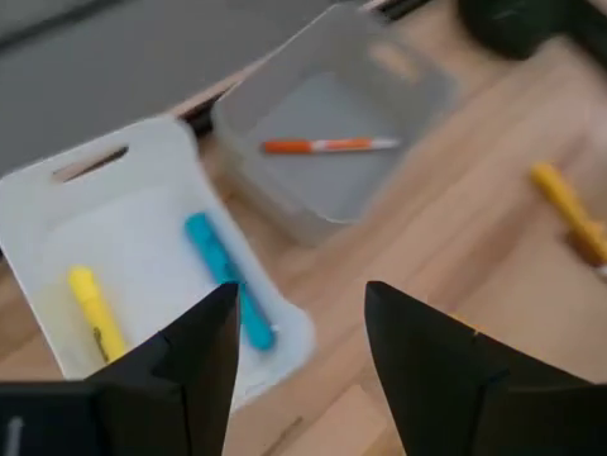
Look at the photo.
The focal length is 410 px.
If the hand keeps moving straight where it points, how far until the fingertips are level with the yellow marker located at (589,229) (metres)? 0.296 m
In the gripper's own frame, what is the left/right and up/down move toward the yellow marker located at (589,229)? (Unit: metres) 0.318 m to the right, 0.085 m down
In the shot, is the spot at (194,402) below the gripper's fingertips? yes
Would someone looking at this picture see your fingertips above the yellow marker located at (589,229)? no
